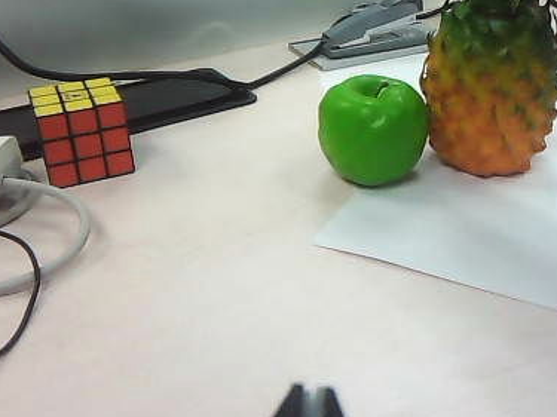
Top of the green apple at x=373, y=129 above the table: 6.7 cm
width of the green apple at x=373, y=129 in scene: 7.6 cm
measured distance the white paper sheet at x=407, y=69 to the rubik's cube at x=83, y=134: 33.7 cm
